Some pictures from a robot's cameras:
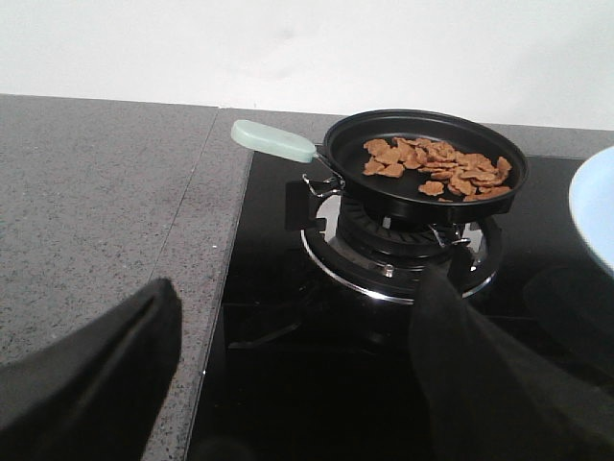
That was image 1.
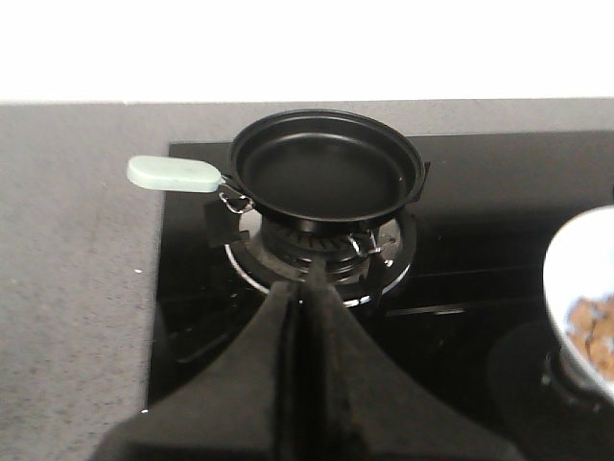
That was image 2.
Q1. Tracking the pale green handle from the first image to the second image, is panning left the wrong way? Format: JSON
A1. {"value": "no"}

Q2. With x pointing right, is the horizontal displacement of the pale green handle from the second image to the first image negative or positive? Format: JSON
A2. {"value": "positive"}

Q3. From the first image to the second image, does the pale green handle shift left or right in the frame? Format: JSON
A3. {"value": "left"}

